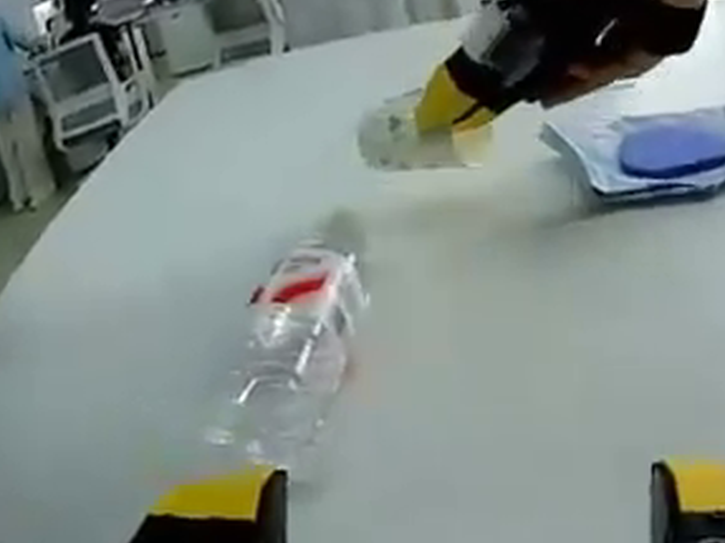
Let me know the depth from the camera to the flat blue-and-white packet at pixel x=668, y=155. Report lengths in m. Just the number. 0.370
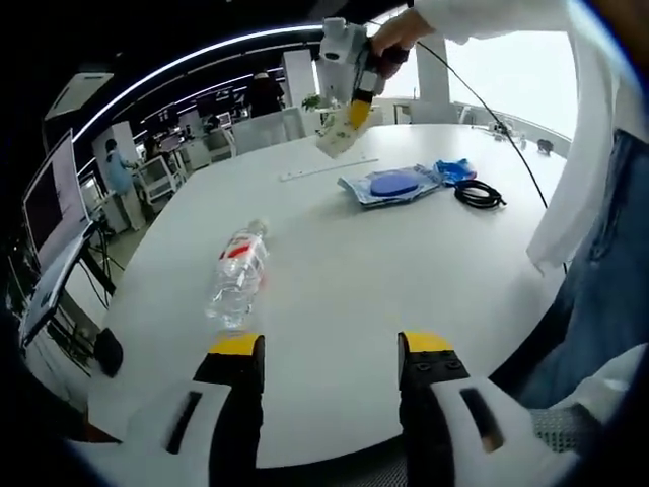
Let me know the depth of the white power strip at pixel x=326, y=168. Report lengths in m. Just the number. 0.581
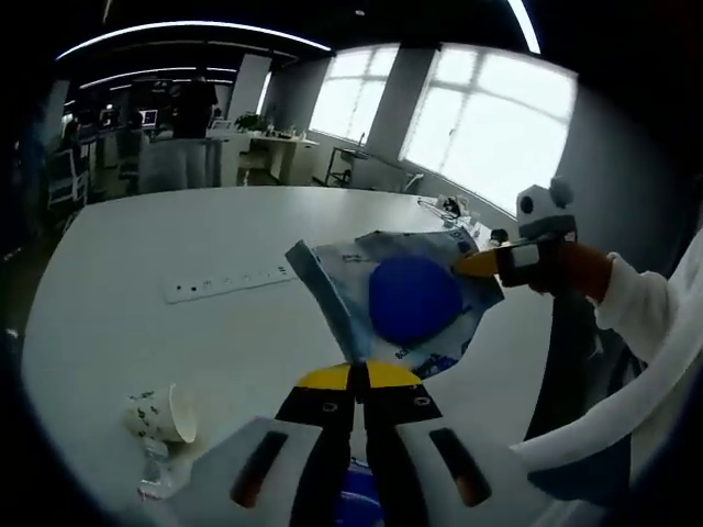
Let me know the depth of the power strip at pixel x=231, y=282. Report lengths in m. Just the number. 0.407
